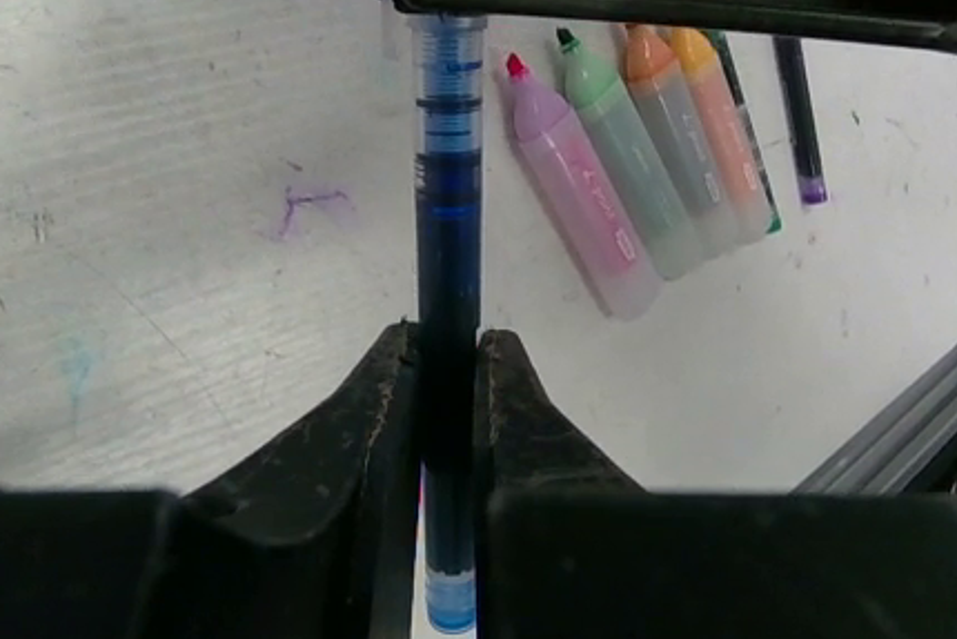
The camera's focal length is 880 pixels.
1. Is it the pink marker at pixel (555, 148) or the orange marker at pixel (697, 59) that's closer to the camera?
pink marker
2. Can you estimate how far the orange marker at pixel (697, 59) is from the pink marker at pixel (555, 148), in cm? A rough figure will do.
8
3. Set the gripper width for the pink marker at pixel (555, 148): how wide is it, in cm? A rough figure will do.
2
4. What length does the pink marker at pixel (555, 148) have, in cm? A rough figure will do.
10
